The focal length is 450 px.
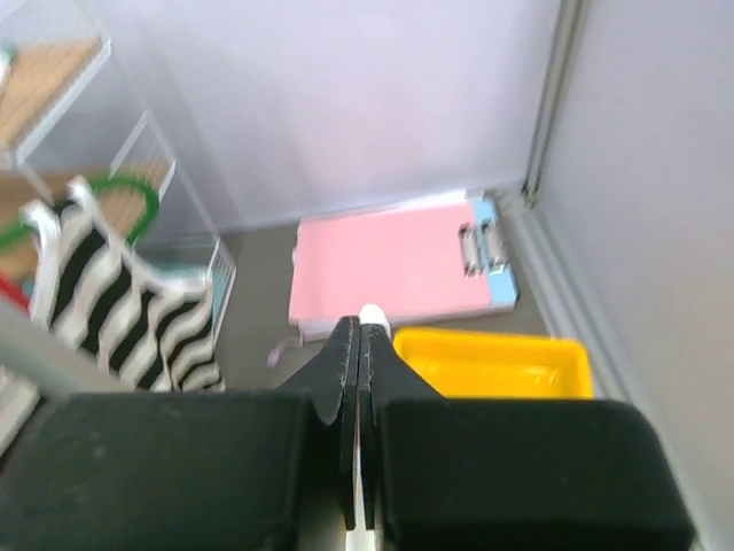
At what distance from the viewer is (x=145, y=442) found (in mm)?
32

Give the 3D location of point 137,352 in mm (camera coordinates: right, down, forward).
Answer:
(-189, 63, 364)

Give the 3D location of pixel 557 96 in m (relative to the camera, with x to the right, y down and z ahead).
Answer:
(0.300, -0.282, 0.707)

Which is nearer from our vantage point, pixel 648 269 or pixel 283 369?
pixel 648 269

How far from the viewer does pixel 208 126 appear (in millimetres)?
704

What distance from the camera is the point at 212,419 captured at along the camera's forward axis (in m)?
0.033

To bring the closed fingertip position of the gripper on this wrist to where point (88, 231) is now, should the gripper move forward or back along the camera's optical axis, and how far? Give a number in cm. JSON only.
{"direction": "forward", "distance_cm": 16.3}

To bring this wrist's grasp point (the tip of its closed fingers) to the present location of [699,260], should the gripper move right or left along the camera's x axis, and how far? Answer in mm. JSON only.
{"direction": "right", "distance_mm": 352}

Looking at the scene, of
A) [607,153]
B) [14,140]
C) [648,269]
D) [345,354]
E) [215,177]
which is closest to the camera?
[345,354]

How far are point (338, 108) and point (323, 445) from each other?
721mm

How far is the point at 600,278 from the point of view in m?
0.686

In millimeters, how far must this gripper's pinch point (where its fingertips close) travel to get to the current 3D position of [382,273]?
582

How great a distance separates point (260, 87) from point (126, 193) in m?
0.247

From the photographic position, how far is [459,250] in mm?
735

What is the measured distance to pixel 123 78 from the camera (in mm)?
632

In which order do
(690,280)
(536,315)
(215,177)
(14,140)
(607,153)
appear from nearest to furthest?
(14,140) < (690,280) < (607,153) < (536,315) < (215,177)

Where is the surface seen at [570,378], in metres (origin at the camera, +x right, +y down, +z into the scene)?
(0.264, 0.135, 0.584)

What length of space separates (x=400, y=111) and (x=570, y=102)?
0.263m

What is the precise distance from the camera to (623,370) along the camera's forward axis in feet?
2.081

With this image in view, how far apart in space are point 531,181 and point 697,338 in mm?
438

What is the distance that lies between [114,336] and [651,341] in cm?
60.7

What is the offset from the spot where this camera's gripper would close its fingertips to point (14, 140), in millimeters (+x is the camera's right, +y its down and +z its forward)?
(-338, -147, 278)

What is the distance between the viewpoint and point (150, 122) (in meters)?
0.675

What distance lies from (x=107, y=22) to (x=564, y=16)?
0.615m

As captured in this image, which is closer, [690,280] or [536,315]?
[690,280]

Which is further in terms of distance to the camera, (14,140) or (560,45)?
(560,45)

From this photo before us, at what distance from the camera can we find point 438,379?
631mm
